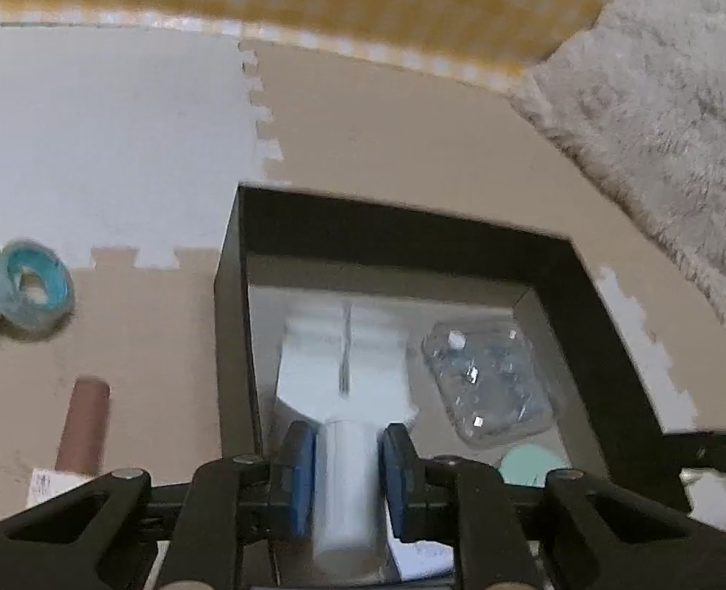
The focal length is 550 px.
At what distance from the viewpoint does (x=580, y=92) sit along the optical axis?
0.539 meters

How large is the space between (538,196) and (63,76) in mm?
426

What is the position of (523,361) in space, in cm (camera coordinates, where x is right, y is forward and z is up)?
(9.8, 32.4, -4.0)

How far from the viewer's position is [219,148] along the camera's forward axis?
36.8cm

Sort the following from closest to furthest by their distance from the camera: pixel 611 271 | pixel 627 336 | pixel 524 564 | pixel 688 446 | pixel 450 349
pixel 524 564 → pixel 688 446 → pixel 450 349 → pixel 627 336 → pixel 611 271

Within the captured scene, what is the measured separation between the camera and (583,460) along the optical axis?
0.281 meters

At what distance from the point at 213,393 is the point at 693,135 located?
19.71 inches

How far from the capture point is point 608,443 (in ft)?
0.880

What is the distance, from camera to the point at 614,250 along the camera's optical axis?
480mm

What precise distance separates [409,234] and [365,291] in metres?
0.045

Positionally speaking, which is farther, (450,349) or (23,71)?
(23,71)

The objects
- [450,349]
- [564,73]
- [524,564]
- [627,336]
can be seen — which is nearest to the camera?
[524,564]

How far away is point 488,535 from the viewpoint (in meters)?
0.075

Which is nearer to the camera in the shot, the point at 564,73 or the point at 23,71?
the point at 23,71

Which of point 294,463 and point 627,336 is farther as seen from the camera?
point 627,336

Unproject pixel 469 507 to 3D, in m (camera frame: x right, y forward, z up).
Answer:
(0.018, 0.085, -0.035)

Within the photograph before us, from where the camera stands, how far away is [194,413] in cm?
23.9

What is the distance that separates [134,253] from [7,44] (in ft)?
0.919

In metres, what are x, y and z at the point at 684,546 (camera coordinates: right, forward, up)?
(0.047, 0.064, -0.036)

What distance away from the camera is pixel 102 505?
0.263ft

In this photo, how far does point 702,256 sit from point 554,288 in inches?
11.67

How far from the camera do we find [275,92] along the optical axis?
441mm

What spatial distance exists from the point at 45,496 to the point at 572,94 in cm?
59.7
